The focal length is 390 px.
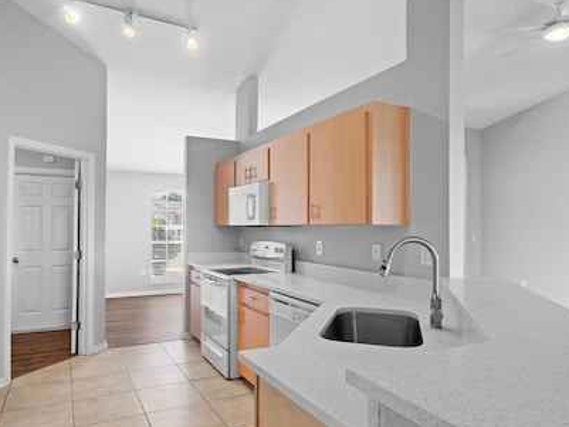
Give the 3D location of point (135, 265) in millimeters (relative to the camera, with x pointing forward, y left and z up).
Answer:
(7828, 3066, -1079)

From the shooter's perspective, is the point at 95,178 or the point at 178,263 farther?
the point at 178,263

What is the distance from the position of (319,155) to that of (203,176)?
2263 mm

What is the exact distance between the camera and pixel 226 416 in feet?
8.99

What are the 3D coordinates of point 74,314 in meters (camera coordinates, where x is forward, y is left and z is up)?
(3.98, 2.23, -1.07)

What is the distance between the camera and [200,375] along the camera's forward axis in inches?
137

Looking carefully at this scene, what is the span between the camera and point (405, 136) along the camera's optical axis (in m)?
2.67

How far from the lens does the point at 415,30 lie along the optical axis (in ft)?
8.61

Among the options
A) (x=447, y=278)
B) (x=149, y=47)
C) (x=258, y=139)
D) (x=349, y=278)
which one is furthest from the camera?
(x=258, y=139)

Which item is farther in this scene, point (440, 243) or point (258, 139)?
point (258, 139)

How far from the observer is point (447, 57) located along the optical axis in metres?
2.42

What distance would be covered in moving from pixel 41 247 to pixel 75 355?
5.67 ft

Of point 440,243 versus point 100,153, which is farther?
point 100,153

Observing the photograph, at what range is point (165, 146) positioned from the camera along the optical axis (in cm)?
676

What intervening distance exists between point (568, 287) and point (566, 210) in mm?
1152

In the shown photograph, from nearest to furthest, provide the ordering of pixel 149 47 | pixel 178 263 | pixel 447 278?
pixel 447 278 → pixel 149 47 → pixel 178 263

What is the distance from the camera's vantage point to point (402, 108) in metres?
2.67

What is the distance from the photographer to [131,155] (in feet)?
23.6

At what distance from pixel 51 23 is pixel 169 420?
3.56 metres

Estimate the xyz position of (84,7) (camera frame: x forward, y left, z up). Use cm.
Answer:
(326, 169, 173)

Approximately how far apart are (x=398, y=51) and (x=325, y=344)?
332cm

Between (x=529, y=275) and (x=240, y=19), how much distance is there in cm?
613

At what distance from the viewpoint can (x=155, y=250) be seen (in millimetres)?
8211
